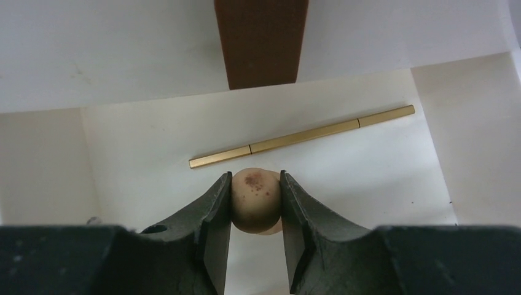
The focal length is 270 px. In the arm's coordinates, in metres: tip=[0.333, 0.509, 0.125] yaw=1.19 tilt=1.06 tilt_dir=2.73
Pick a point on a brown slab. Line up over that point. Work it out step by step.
Brown slab: pixel (260, 40)
Spot straight below the gripper: (256, 178)
Gap right in the picture ≈ -0.004 m
Gap up in the picture ≈ 0.026 m
Picture right, in the arm's axes = (cos(yaw), sin(yaw)) = (cos(1.19), sin(1.19)) = (0.372, 0.928)
Picture up, in the arm's axes = (-sin(yaw), cos(yaw)) = (-0.928, 0.372)
Move = gap right * picture right + gap up * picture up = -0.004 * (0.372, 0.928) + 0.026 * (-0.928, 0.372) = (-0.026, 0.006) m
New position = tip + move = (0.333, 0.509) + (-0.026, 0.006) = (0.307, 0.515) m
Distance to move = sqrt((-0.026)^2 + 0.006^2) = 0.027 m
Lined up to begin with (within 0.02 m)? 0.027 >= 0.02, so no
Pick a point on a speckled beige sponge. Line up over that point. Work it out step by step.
Speckled beige sponge: pixel (255, 206)
Spot straight below the gripper: (256, 178)
Gap right in the picture ≈ -0.002 m
Gap up in the picture ≈ -0.014 m
Picture right, in the arm's axes = (cos(yaw), sin(yaw)) = (cos(1.19), sin(1.19)) = (0.372, 0.928)
Picture up, in the arm's axes = (-sin(yaw), cos(yaw)) = (-0.928, 0.372)
Move = gap right * picture right + gap up * picture up = -0.002 * (0.372, 0.928) + (-0.014) * (-0.928, 0.372) = (0.012, -0.007) m
New position = tip + move = (0.333, 0.509) + (0.012, -0.007) = (0.345, 0.502) m
Distance to move = sqrt(0.012^2 + (-0.007)^2) = 0.014 m
Lined up to begin with (within 0.02 m)? 0.014 < 0.02, so yes
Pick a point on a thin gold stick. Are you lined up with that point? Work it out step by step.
Thin gold stick: pixel (301, 137)
Spot straight below the gripper: (256, 178)
Gap right in the picture ≈ 0.031 m
Gap up in the picture ≈ 0.028 m
Picture right, in the arm's axes = (cos(yaw), sin(yaw)) = (cos(1.19), sin(1.19)) = (0.372, 0.928)
Picture up, in the arm's axes = (-sin(yaw), cos(yaw)) = (-0.928, 0.372)
Move = gap right * picture right + gap up * picture up = 0.031 * (0.372, 0.928) + 0.028 * (-0.928, 0.372) = (-0.014, 0.039) m
New position = tip + move = (0.333, 0.509) + (-0.014, 0.039) = (0.319, 0.548) m
Distance to move = sqrt((-0.014)^2 + 0.039^2) = 0.041 m
Lined up (within 0.02 m)? 0.041 >= 0.02, so no
